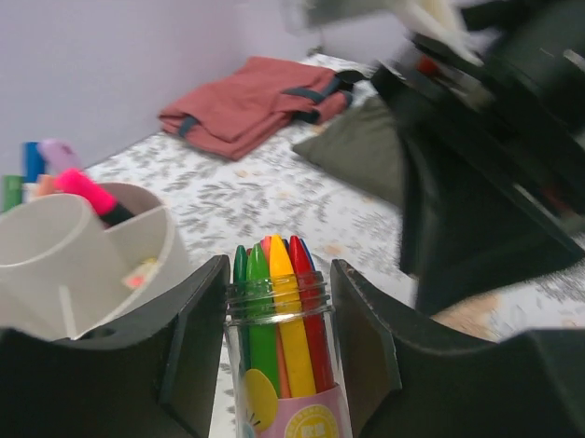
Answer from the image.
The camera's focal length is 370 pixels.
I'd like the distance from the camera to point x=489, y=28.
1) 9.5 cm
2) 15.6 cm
2)

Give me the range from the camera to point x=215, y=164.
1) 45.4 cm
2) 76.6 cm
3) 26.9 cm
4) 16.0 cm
1)

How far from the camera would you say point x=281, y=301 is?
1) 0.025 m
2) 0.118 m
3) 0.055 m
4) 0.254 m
2)

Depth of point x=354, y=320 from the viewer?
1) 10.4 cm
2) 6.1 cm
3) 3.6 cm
1)

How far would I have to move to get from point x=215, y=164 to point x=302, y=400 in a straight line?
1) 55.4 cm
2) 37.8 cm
2)

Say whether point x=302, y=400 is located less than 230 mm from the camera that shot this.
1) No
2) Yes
2)

